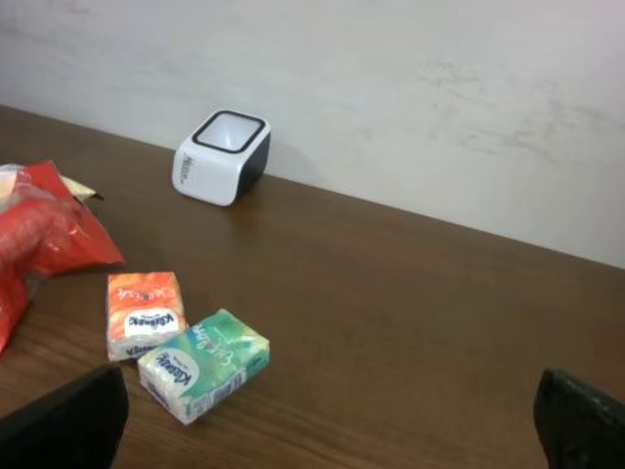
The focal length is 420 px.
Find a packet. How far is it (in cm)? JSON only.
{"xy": [198, 366], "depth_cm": 27.5}
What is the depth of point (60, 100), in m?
0.69
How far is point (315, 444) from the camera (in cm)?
27.6
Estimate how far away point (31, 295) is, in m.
0.34
